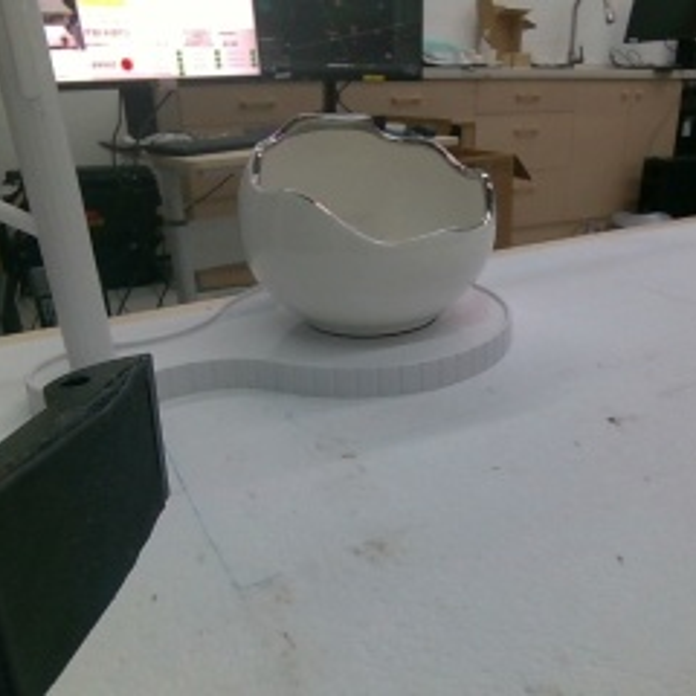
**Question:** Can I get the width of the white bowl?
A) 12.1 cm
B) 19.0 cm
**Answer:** A) 12.1 cm

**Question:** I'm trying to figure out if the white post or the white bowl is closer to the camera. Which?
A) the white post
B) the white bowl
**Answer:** A) the white post

